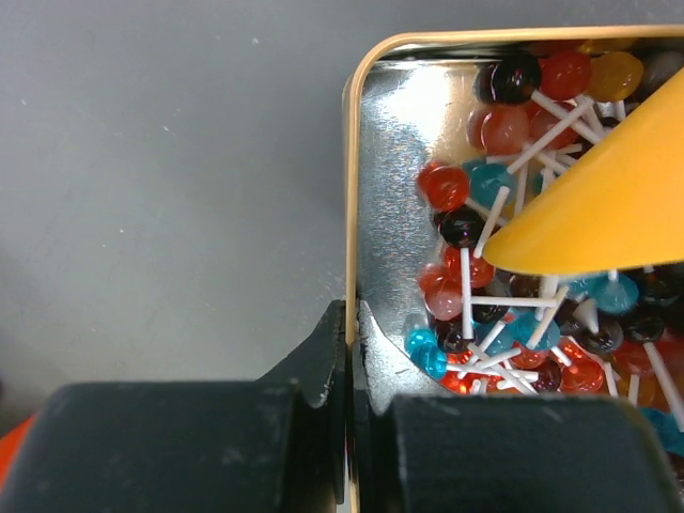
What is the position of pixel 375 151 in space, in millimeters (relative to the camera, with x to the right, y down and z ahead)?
(10, -39, 154)

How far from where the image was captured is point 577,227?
0.355ft

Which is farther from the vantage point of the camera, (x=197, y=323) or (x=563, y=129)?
(x=197, y=323)

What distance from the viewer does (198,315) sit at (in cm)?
21.0

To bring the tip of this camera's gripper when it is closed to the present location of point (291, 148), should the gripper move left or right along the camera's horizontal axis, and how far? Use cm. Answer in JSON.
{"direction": "left", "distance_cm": 2.4}

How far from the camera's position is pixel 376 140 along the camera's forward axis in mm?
152

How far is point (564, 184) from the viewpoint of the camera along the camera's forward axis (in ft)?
0.370

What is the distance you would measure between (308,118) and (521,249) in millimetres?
96

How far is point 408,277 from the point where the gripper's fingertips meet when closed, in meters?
0.033

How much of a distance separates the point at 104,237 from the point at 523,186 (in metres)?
0.193

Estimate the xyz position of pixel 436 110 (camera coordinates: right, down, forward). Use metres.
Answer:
(0.031, -0.051, 0.144)

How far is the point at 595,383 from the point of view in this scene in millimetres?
164

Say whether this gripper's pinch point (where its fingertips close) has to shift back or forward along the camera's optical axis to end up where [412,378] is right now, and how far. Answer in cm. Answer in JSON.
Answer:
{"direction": "back", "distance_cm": 6.8}

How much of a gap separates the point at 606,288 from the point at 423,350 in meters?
0.071

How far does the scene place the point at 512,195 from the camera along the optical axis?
0.146 meters

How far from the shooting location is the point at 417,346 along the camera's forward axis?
0.170 meters

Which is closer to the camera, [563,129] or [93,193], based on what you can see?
[563,129]

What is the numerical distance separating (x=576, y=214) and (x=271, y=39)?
0.413ft

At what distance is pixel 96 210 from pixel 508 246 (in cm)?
18.8

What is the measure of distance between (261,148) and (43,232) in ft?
0.431

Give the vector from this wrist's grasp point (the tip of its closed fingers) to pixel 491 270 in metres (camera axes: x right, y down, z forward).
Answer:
(0.053, -0.014, 0.007)

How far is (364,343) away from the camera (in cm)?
10.2

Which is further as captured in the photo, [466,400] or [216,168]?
[216,168]

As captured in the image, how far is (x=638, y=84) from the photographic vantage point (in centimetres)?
12.7

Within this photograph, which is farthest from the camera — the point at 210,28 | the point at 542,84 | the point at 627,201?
the point at 210,28

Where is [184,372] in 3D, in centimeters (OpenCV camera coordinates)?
(-8.8, 6.2, 22.5)

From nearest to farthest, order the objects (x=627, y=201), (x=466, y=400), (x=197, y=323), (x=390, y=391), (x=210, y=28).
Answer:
(x=466, y=400), (x=390, y=391), (x=627, y=201), (x=210, y=28), (x=197, y=323)
